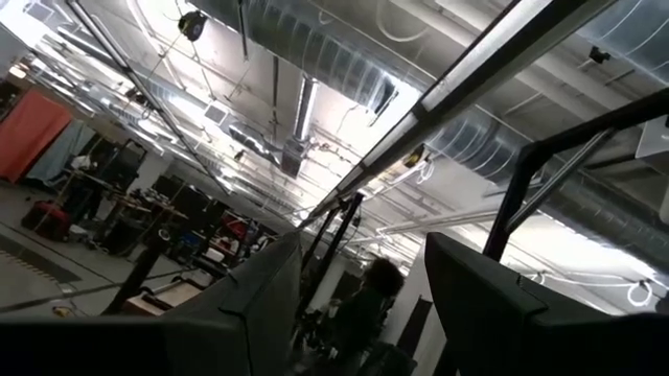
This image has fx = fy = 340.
**Question:** Report the depth value at point (374, 210). [cm] Number only.
**Answer:** 548

**Question:** Estimate the camera's range to point (94, 276). [cm] Number only.
**Answer:** 392

**Question:** What's the camera's distance to point (147, 183)? [cm] Number only.
**Answer:** 528

**Question:** how far is point (374, 210) from point (22, 286) in real life
[cm] Number only.
**Answer:** 426

**Question:** What's the camera depth reading for point (258, 155)? [cm] Number only.
**Answer:** 556

